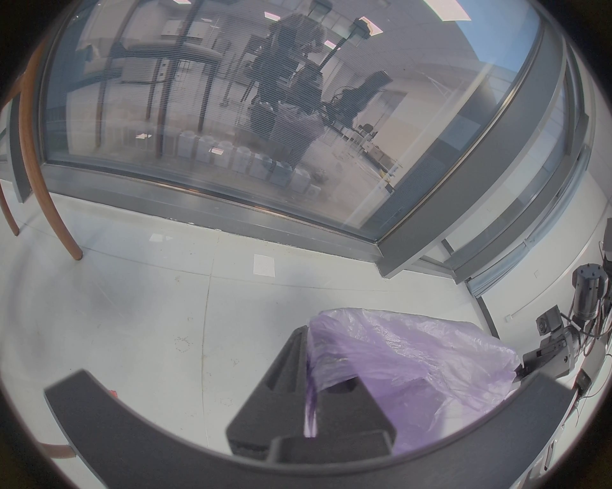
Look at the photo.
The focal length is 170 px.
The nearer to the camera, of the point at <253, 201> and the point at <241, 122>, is the point at <241, 122>.
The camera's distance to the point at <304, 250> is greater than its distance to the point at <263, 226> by 9.5 cm.
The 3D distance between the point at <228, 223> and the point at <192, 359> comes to 33.2 cm.
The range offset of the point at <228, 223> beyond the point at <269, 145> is 5.8 cm.
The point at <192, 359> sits 22.5 cm from the camera.
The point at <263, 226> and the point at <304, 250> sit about 16.8 cm from each other.
